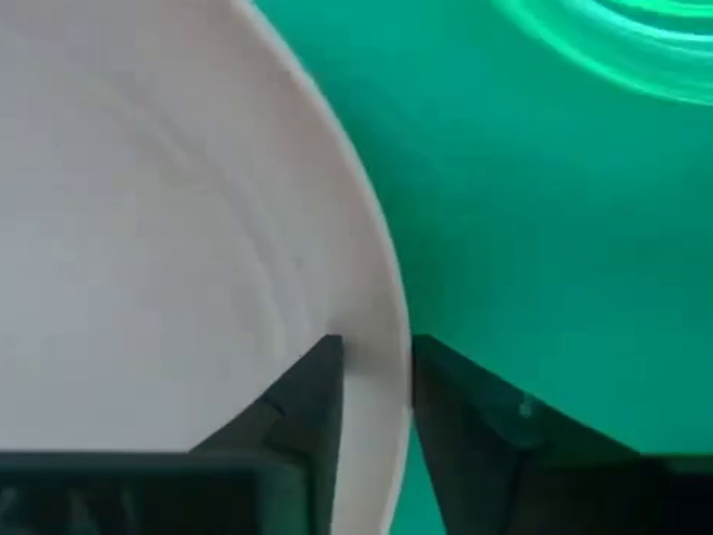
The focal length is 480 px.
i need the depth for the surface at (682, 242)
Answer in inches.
Its depth is about 4.8 inches.
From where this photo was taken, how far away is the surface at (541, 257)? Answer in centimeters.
11.9 centimeters from the camera.
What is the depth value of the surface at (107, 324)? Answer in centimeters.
It's roughly 11.1 centimeters from the lens.
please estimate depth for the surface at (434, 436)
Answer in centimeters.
Its depth is about 8.8 centimeters.
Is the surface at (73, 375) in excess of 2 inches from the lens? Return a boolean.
true
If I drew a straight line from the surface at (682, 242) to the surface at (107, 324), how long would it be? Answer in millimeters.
About 140 millimeters apart.
